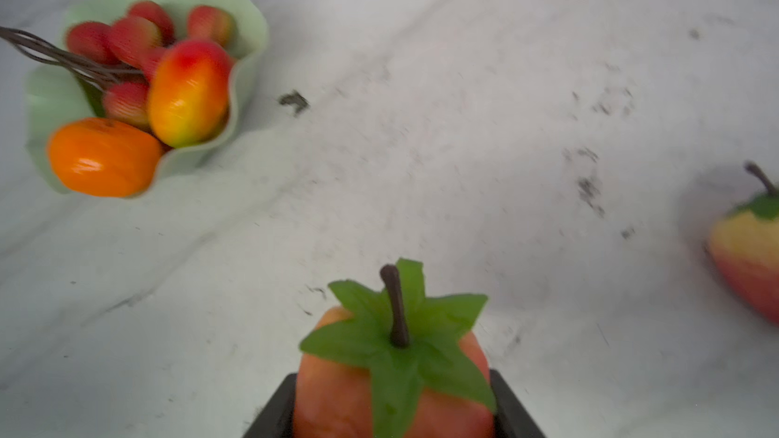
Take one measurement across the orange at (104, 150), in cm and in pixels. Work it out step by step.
Real span ~ 5.1 cm
Edges: (92, 195), (113, 120)
Span in the image = sqrt((113 - 92)**2 + (195 - 120)**2) = 78 px
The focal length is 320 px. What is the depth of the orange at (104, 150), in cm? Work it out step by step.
Depth = focal length * real span / span in the image = 320 * 5.1 / 78 = 20.9 cm
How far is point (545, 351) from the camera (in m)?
0.20
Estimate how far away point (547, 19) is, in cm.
26.5
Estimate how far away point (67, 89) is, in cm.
29.3
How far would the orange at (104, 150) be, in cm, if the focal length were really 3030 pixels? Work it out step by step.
Depth = focal length * real span / span in the image = 3030 * 5.1 / 78 = 198.1 cm
